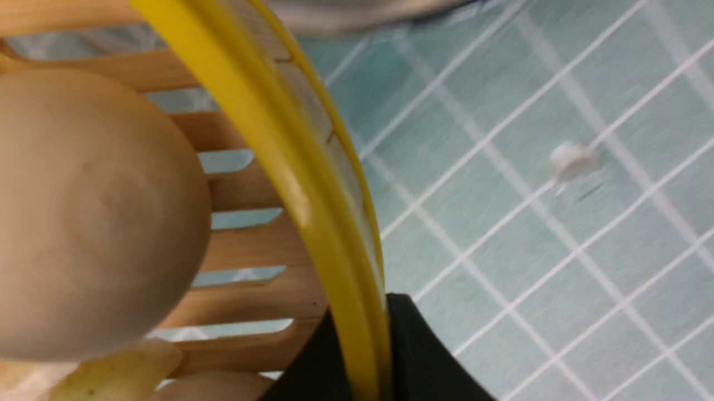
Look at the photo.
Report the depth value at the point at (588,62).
~0.253 meters
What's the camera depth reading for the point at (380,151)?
~0.268 meters
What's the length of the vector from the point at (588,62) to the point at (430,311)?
~0.154 meters
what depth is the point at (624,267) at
~0.275 meters
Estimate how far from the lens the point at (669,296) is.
~0.277 meters
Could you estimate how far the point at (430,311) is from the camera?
~0.284 meters
